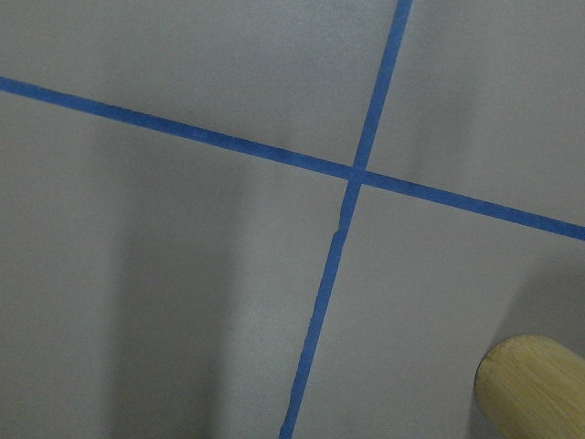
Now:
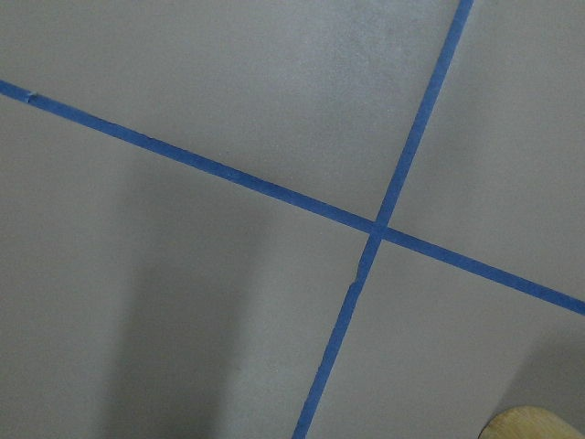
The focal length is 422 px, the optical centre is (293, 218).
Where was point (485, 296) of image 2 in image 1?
[473, 230]
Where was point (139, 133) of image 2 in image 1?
[98, 102]
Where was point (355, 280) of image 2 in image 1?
[338, 228]
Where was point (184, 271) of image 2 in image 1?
[164, 238]
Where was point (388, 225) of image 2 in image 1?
[367, 169]
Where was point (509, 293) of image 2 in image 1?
[497, 224]
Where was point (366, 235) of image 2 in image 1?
[345, 181]
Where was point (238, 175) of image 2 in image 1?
[205, 134]
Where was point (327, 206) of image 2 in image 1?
[302, 156]
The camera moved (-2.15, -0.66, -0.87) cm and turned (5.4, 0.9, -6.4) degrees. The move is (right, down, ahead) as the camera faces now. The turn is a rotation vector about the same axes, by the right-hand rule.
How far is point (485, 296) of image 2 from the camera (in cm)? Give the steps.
Same point in image 1: (473, 230)
Lens distortion: small
With the camera's turn undone = (473, 230) rotated by (-5.4, -0.9, 6.4) degrees = (462, 290)
Shift in x = 462 − 485 = -23 px
Pixels from centre = 462 − 293 = 169 px
Depth = (focal length × move right − pixels from centre × move ahead) / shift = (422 × (-2.15) − 169 × (-0.87)) / (-23) = (-907.3 − (-147.03)) / (-23) = -760.27 / (-23) = 33.1 cm
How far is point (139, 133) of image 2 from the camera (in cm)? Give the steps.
Same point in image 1: (98, 102)
Lens distortion: small
With the camera's turn undone = (98, 102) rotated by (-5.4, -0.9, 6.4) degrees = (106, 122)
Shift in x = 106 − 139 = -33 px
Pixels from centre = 106 − 293 = -187 px
Depth = (focal length × move right − pixels from centre × move ahead) / shift = (422 × (-2.15) − (-187) × (-0.87)) / (-33) = (-907.3 − 162.69) / (-33) = -1069.99 / (-33) = 32.4 cm
